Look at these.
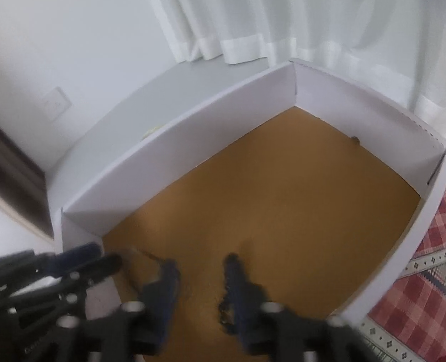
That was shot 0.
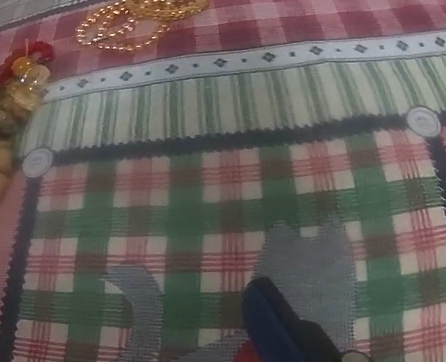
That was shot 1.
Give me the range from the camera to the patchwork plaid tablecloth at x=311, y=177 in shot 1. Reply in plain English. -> Around 8.3 inches.
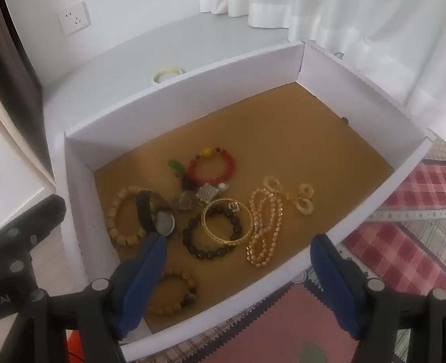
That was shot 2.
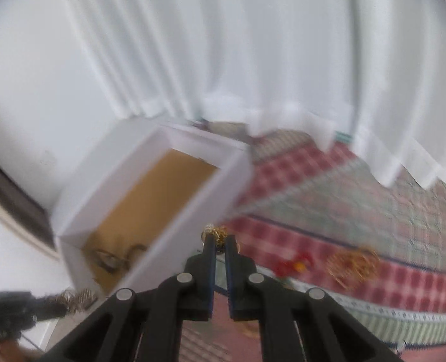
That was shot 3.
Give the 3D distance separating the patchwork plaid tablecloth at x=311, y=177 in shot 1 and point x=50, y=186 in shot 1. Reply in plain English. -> Just about 6.1 inches.
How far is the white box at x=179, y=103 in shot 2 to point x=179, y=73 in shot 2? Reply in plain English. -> Close to 7.7 inches.
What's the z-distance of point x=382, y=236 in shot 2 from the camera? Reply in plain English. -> Looks like 11.3 inches.
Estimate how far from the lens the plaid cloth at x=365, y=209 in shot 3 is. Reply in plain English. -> About 13.1 inches.
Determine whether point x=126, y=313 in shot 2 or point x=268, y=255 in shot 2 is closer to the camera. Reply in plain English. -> Pretty sure it's point x=126, y=313 in shot 2.
